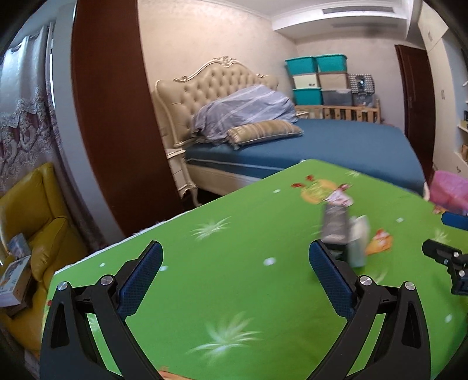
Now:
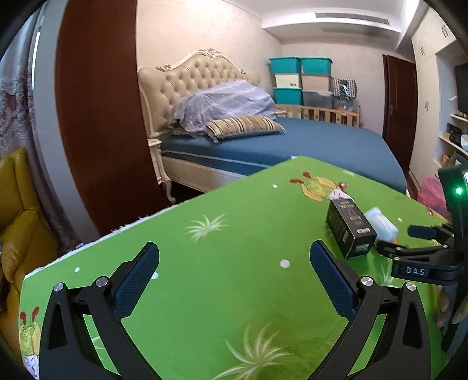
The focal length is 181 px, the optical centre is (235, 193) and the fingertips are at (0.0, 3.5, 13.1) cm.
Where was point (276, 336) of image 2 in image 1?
[250, 322]
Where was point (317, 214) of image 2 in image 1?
[311, 217]
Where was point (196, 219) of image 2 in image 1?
[202, 223]
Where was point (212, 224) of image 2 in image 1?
[215, 226]
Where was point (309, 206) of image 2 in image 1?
[306, 209]
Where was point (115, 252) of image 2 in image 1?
[133, 251]
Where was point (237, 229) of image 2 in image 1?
[237, 230]
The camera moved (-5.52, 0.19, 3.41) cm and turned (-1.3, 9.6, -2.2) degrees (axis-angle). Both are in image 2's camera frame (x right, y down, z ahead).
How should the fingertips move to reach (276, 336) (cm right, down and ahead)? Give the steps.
Same point in image 1: (250, 322)
Lens distortion: too large to triangulate
Depth by eye ≈ 12.6 cm
Right of the camera ≈ 3.8 cm
Down from the camera ≈ 13.2 cm
Offset = (right, down, depth) − fingertips = (3.8, 13.2, 12.6) − (0.0, 3.5, 13.1) = (3.8, 9.7, -0.5) cm
Is that point where the fingertips would close? no
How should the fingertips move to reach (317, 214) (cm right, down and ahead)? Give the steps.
Same point in image 1: (311, 217)
Lens distortion: small
Corrected for the turn = (311, 217) rotated by (1.3, -9.6, 2.2) degrees = (276, 214)
Disparity in x = 276 − 317 = -41 px
Pixels from centre = 276 − 235 = 41 px
Depth = (focal length × move right − pixels from centre × move ahead) / disparity = (181 × (-5.52) − 41 × 3.41) / (-41) = (-999.12 − 139.81) / (-41) = -1138.93 / (-41) = 27.8 cm
Right of the camera ≈ 13.6 cm
Down from the camera ≈ 3.5 cm
Offset = (right, down, depth) − fingertips = (13.6, 3.5, 27.8) − (0.0, 3.5, 13.1) = (13.6, 0.0, 14.7) cm
Is that point where the fingertips would close? no
